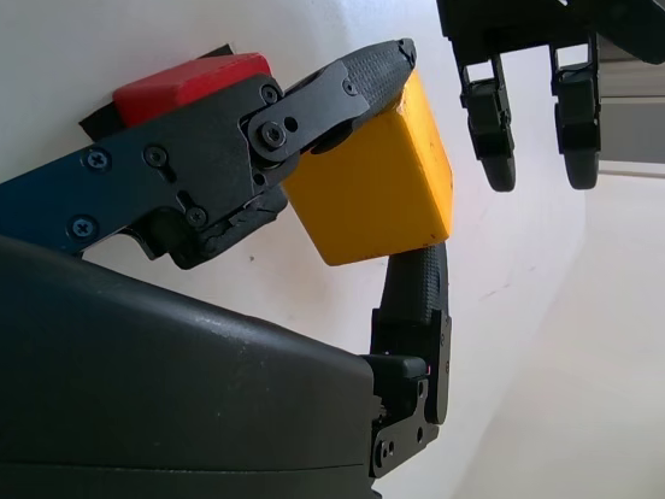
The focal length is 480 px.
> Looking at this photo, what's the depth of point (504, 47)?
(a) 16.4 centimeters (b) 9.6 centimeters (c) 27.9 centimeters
(c)
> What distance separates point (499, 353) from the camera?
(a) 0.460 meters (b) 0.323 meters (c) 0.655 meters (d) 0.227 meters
(c)
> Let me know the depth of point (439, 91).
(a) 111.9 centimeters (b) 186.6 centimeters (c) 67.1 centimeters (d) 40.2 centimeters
(d)
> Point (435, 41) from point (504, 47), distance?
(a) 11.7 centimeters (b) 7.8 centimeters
(a)
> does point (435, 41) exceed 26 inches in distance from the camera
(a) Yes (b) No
(b)
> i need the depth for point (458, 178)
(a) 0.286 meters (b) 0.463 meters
(b)
